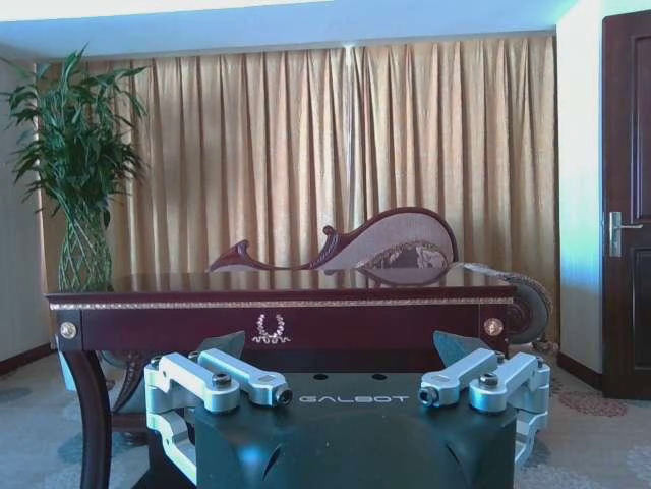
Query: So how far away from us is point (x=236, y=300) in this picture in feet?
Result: around 3 feet
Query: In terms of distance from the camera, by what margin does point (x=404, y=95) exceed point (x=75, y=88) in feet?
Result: around 2 feet
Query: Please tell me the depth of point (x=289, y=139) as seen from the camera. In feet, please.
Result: around 10 feet
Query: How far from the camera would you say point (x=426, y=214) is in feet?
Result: around 8 feet
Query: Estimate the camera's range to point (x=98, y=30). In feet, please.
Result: around 8 feet
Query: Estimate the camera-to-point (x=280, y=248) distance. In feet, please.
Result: around 10 feet
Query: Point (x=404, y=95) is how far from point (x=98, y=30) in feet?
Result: around 7 feet
